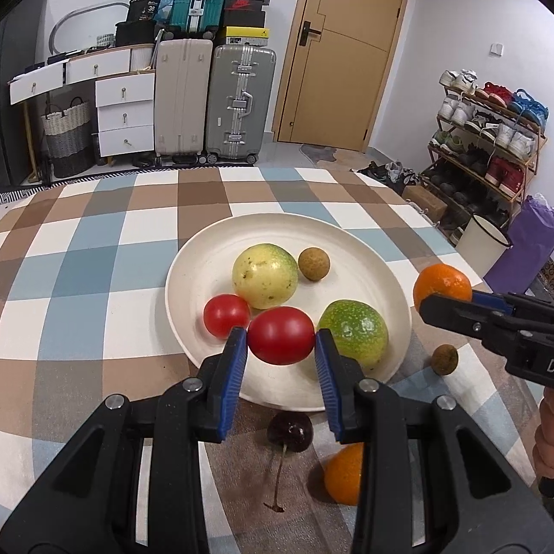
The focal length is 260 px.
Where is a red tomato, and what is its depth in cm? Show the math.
Position in the image: (281, 335)
Endpoints: (247, 335), (314, 335)
Span in pixels = 314 − 247 = 67 px
Actual span ≈ 3.1 cm
Distance = focal length × actual span / span in pixels = 260 × 3.1 / 67 = 12.0 cm
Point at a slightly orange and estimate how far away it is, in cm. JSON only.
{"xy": [445, 279], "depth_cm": 13.8}
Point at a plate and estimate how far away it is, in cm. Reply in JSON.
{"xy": [198, 275], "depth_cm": 21.3}
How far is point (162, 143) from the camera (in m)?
1.286
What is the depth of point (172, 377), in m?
0.155
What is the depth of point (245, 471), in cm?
11.9
